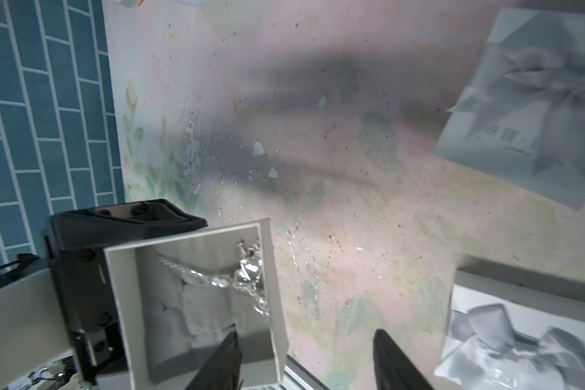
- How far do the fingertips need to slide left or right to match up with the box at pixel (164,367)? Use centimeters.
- Around 7.1 centimeters left.
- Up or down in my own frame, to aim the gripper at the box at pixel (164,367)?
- The gripper should go down.
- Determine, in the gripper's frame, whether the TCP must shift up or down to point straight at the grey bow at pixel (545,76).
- Shift up.
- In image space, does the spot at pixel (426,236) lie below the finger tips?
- No.
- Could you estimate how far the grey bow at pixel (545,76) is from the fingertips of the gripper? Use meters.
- It measures 0.162 meters.
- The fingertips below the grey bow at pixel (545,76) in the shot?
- Yes.
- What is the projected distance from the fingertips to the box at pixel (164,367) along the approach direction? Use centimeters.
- Estimated 0.8 centimeters.
